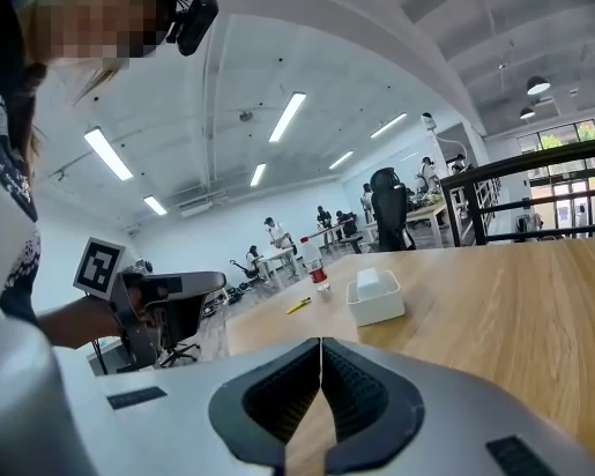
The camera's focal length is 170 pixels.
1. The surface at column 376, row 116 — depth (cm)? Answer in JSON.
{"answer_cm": 447}
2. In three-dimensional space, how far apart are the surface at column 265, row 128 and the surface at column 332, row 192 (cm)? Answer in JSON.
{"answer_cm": 322}
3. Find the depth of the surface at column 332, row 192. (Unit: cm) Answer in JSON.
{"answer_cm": 623}
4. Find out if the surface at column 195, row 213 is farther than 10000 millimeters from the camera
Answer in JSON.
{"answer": false}
